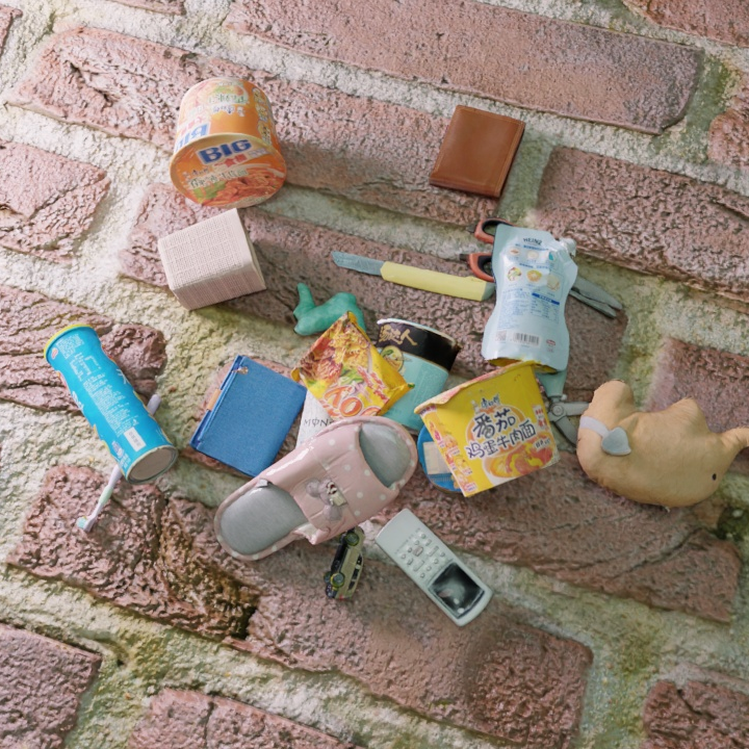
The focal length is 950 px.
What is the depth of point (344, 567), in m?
1.11
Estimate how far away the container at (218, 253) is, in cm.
122.3
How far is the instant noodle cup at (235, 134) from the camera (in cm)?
124.6
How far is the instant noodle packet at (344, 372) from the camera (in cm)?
111.3
